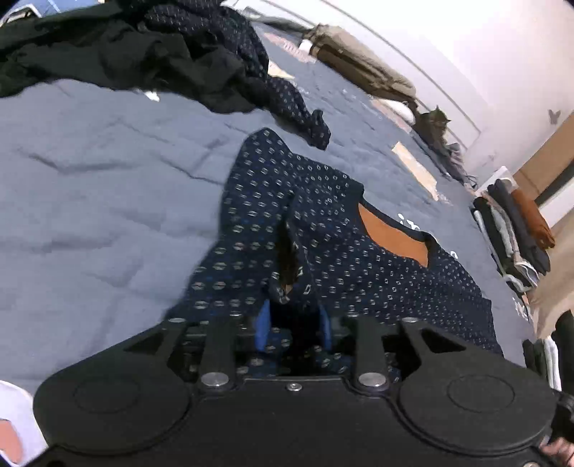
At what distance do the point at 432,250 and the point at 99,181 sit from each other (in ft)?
1.427

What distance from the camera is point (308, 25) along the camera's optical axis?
1133 mm

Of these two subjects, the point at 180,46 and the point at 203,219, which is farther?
the point at 180,46

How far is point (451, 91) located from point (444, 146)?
37.7 centimetres

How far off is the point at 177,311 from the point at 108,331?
4.3 centimetres

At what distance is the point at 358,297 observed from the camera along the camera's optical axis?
0.686 ft

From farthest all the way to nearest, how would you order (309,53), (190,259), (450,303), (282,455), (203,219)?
(309,53) > (450,303) > (203,219) > (190,259) > (282,455)

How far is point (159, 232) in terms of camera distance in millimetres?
168

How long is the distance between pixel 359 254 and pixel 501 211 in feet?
2.776

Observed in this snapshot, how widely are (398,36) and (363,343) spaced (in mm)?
1673

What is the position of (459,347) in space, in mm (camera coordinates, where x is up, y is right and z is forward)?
(-37, 55, 72)

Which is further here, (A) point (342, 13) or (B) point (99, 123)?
(A) point (342, 13)

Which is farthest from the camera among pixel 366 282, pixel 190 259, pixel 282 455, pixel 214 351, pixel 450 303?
pixel 450 303

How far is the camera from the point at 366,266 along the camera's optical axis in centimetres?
23.5

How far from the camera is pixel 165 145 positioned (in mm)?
219

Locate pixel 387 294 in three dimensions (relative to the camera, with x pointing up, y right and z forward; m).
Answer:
(-0.052, 0.084, 0.230)

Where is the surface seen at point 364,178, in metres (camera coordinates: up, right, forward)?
(0.093, 0.112, 0.416)

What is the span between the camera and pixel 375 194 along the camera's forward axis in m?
0.405

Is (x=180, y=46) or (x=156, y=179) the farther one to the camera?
(x=180, y=46)

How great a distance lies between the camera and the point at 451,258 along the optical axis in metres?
0.400

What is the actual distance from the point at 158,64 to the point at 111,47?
0.080 metres

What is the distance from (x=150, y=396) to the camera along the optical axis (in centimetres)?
4.8

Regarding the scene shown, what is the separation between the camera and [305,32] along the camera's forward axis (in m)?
1.057
